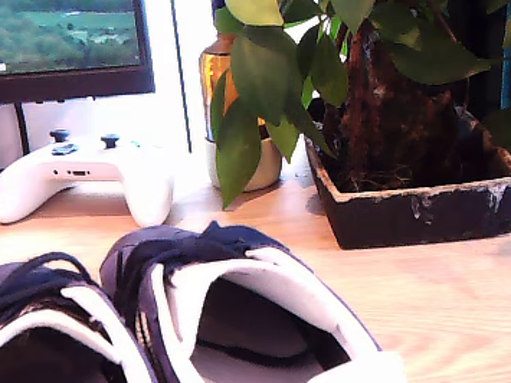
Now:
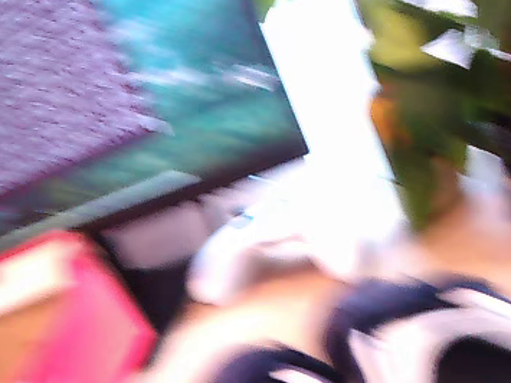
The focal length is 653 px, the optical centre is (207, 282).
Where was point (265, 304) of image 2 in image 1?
[66, 237]
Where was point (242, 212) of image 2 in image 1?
[65, 137]
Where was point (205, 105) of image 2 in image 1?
[54, 5]
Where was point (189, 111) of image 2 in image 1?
[35, 5]
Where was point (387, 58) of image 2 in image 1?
[246, 17]
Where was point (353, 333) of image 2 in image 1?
[151, 266]
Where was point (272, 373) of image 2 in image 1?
[59, 288]
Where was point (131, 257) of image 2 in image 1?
out of view
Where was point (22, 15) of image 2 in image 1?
out of view
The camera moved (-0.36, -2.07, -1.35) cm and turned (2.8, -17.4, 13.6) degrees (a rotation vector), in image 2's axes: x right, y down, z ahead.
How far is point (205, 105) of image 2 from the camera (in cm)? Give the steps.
Match in image 1: (54, 5)
Lens distortion: small
With the camera's turn undone = (54, 5) rotated by (-2.8, 17.4, -13.6) degrees = (201, 69)
Parallax in y = 69 - 105 = -36 px
Pixels from centre = 69 - 282 = -213 px
Depth = (focal length * move down - pixels from centre * move ahead) / parallax = (653 * (-2.07) - (-213) * (-1.35)) / (-36) = (-1351.71 - 287.55) / (-36) = -1639.26 / (-36) = 45.5 cm
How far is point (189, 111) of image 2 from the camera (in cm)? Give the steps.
Match in image 1: (35, 5)
Lens distortion: small
With the camera's turn undone = (35, 5) rotated by (-2.8, 17.4, -13.6) degrees = (184, 75)
Parallax in y = 75 - 111 = -36 px
Pixels from centre = 75 - 282 = -207 px
Depth = (focal length * move down - pixels from centre * move ahead) / parallax = (653 * (-2.07) - (-207) * (-1.35)) / (-36) = (-1351.71 - 279.45) / (-36) = -1631.16 / (-36) = 45.3 cm
